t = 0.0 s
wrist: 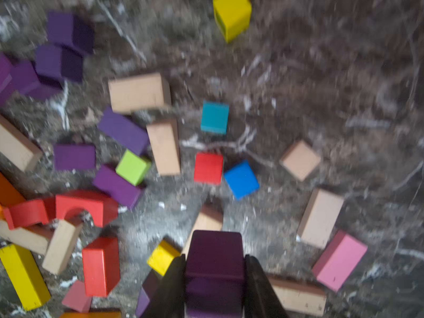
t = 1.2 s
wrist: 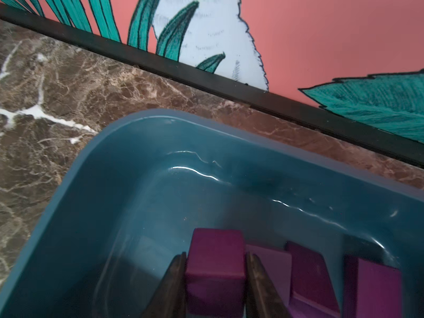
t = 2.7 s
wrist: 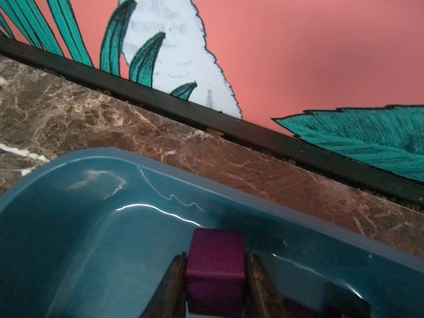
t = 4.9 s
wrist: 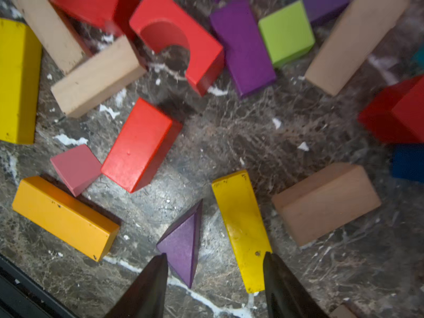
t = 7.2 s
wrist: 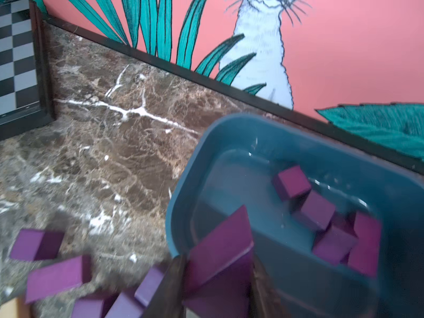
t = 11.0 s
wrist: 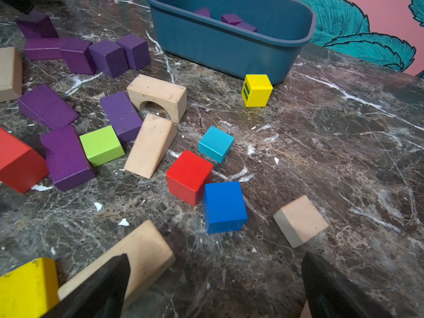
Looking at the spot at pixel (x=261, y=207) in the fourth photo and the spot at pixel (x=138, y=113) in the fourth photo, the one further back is the spot at pixel (x=261, y=207) in the fourth photo.
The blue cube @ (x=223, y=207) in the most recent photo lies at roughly 13 centimeters from the camera.
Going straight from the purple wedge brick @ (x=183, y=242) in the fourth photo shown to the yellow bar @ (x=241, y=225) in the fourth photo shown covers 5 centimeters.
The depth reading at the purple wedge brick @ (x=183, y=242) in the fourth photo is 13 centimeters.
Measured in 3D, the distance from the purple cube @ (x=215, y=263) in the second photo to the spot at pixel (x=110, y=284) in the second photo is 10 centimeters.
